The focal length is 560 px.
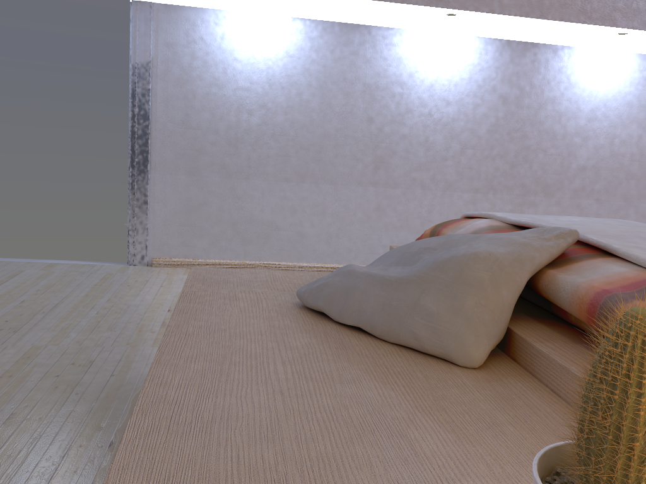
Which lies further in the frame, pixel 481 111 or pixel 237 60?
pixel 481 111

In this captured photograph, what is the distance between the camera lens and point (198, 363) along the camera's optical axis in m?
0.92

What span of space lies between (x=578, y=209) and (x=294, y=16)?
1.91 metres

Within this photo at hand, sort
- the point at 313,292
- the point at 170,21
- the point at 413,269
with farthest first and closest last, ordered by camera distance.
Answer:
the point at 170,21 → the point at 313,292 → the point at 413,269

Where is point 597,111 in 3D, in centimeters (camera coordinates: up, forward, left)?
(73, 313, -154)

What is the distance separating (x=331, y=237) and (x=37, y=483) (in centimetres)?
211

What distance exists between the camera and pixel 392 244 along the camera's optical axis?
10.1 ft

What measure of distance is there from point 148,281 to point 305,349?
178 centimetres

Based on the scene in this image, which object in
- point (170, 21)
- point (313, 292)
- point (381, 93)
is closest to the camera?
point (313, 292)

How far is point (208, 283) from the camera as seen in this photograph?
144cm

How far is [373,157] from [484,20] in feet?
2.93

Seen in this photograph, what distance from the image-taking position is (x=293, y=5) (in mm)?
2806

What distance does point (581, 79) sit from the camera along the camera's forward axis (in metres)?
3.08

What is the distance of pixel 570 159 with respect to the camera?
316cm

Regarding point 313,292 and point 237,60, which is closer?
point 313,292

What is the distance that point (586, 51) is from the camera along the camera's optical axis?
306 cm

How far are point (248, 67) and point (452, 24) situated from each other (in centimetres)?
109

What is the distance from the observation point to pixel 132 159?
282cm

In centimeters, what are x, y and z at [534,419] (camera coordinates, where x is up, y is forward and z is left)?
(-25, 80, -30)

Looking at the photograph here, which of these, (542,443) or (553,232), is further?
(553,232)

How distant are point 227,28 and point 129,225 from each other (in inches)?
44.0

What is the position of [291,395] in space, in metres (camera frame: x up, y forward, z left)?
(-0.23, 0.82, 0.05)

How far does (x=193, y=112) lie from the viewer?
2.83 meters
